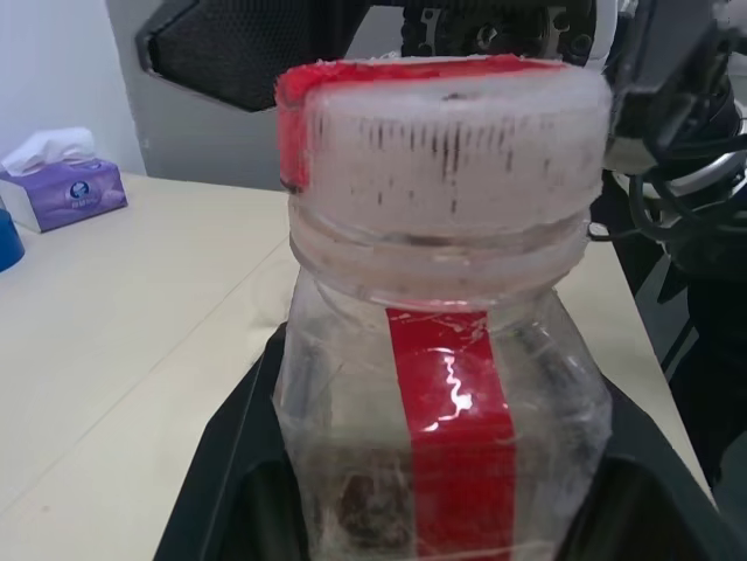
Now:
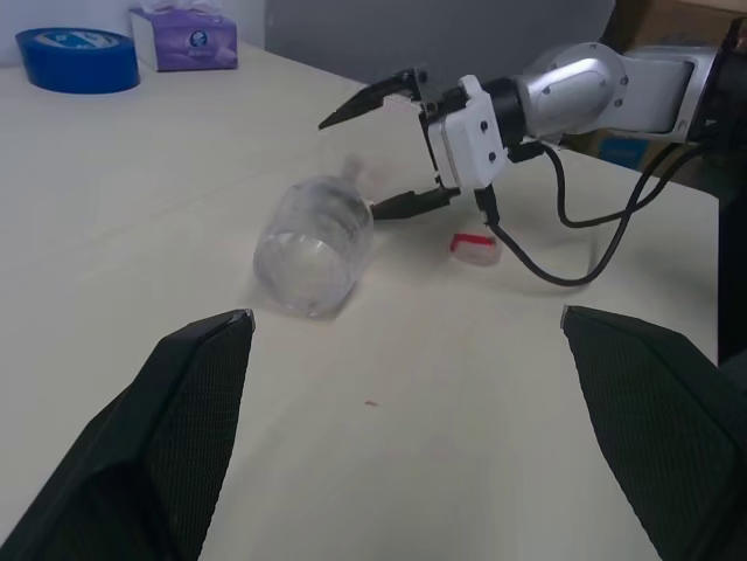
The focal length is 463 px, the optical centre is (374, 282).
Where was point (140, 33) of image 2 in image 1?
[13, 200]
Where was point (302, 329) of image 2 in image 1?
hidden
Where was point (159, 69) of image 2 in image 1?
[42, 230]
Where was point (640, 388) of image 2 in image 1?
on the gripper
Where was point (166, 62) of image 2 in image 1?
[48, 221]
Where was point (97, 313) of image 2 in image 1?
out of view
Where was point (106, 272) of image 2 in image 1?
[63, 518]
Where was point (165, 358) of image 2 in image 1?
on the gripper
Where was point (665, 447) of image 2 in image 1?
on the gripper
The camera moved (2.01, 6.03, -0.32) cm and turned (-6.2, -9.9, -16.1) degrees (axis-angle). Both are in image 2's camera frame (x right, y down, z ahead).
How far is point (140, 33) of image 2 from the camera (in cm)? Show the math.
Same point in image 1: (13, 200)
Lens distortion: too large to triangulate
Estimated depth ≈ 59.6 cm
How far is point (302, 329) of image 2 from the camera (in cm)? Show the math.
Same point in image 1: hidden, so can't triangulate
Estimated depth ≈ 27.3 cm
